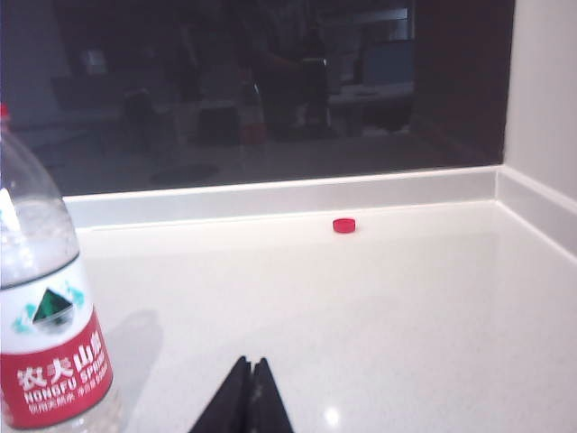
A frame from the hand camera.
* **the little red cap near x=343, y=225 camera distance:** 59.3 cm.
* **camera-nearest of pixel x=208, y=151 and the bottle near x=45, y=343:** The bottle near x=45, y=343.
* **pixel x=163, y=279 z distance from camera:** 50.0 cm.
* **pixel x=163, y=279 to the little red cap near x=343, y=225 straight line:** 25.6 cm.
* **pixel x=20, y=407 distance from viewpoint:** 22.6 cm.
